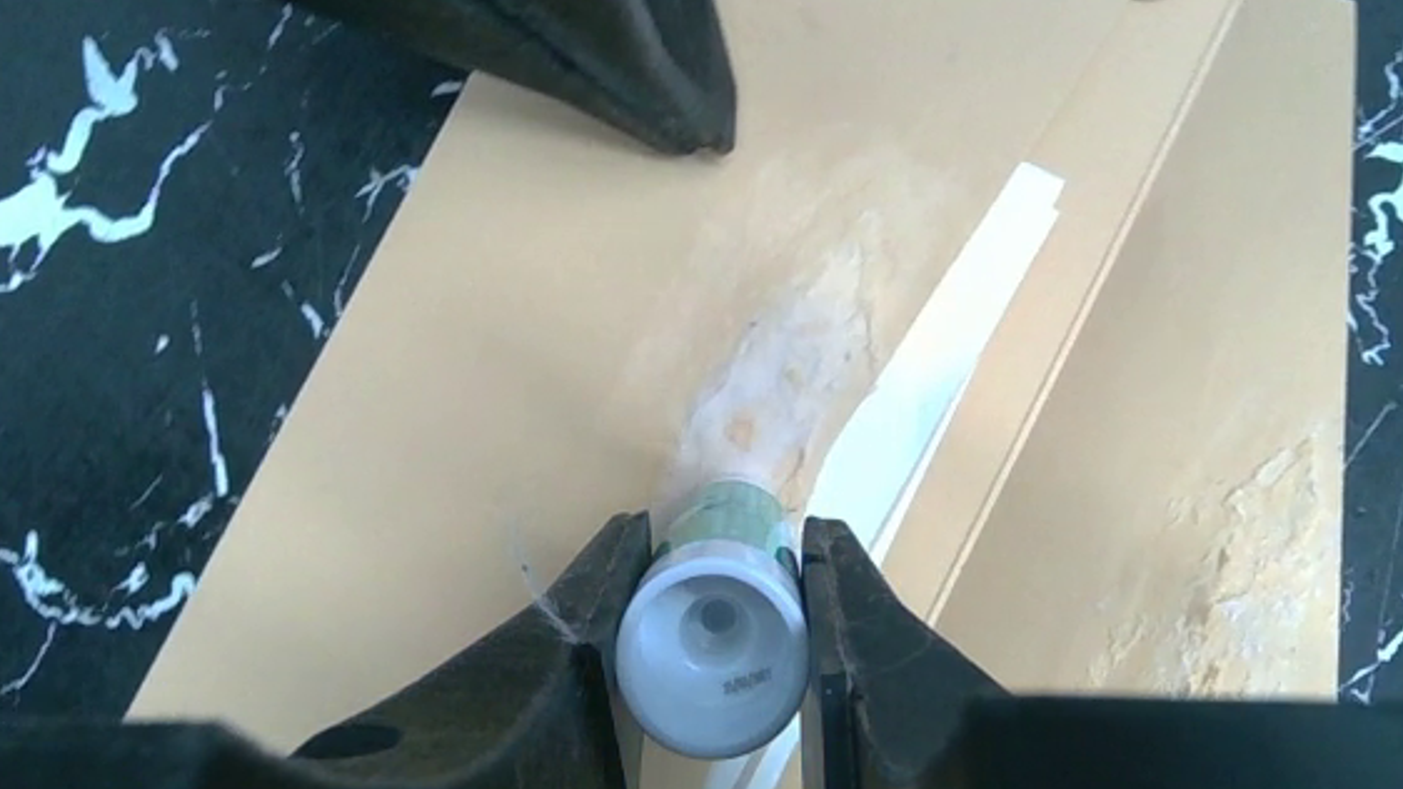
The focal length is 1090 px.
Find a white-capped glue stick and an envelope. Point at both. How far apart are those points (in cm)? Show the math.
White-capped glue stick: pixel (712, 647), depth ≈ 11.4 cm
Envelope: pixel (547, 328), depth ≈ 17.8 cm
Offset across the image ≈ 5.0 cm
Depth offset = 17.8 − 11.4 = 6.4 cm
Distance = √(offset across the image² + depth offset²) = √(5.0² + 6.4²) = 8.1 cm
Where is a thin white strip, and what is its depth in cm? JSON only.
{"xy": [937, 365], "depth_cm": 18.2}
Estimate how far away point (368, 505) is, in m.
0.176
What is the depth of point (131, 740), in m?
0.033
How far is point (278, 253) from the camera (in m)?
0.178
